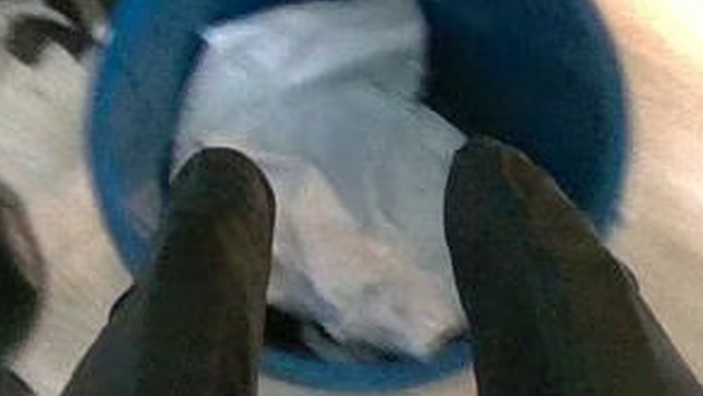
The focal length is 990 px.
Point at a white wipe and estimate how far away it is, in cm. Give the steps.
Position in the image: (308, 90)
Edges: (277, 7), (377, 347)
Size in the image = √((377 − 277)² + (347 − 7)²) = 354 px
Actual size ≈ 23.1 cm
Depth = focal length × actual size / size in the image = 990 × 23.1 / 354 = 64.6 cm
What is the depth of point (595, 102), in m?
0.553
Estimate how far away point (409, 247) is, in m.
0.640
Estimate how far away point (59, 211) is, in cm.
81.5
